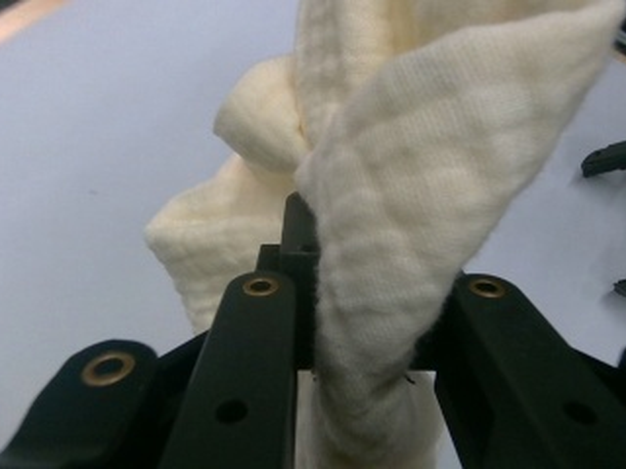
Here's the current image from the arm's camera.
- Given 0.04 meters, is the cloth at pixel x=415, y=176 nearer the camera than that?
1. Yes
2. No
- 2
- Given 0.1 meters, is pixel x=190, y=159 nearer the camera than that?
1. No
2. Yes
- 1
- Given 0.7 meters, is pixel x=578, y=208 nearer the camera than that?
1. Yes
2. No
- 1
